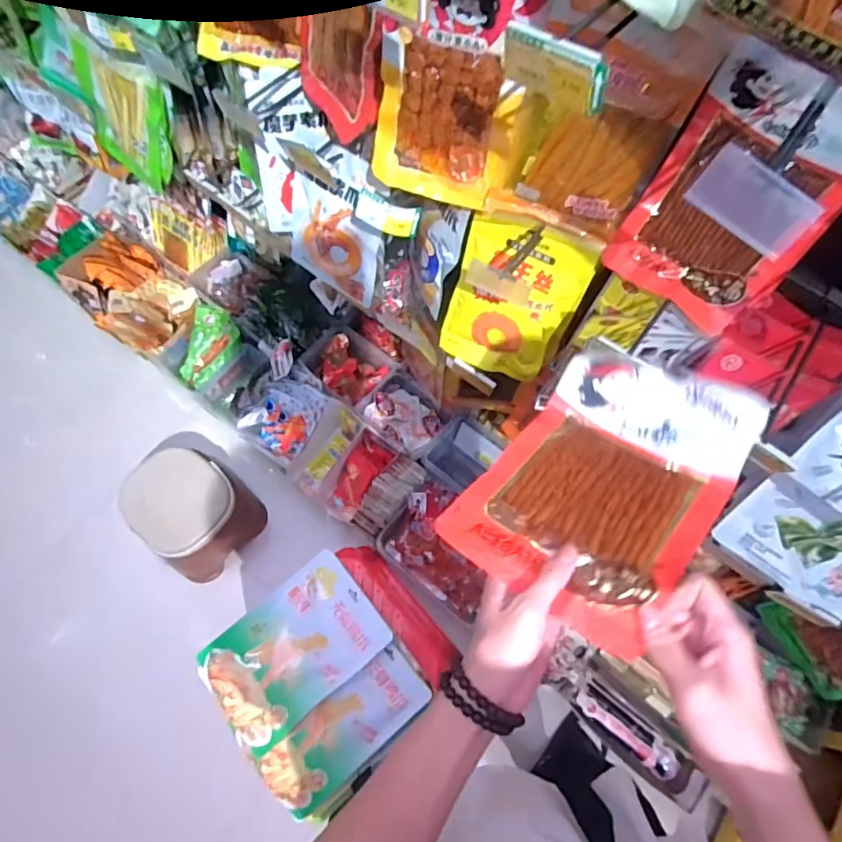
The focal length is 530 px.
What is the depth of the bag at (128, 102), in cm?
98.5
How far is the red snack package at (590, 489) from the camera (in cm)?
45.8
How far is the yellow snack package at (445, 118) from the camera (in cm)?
64.2
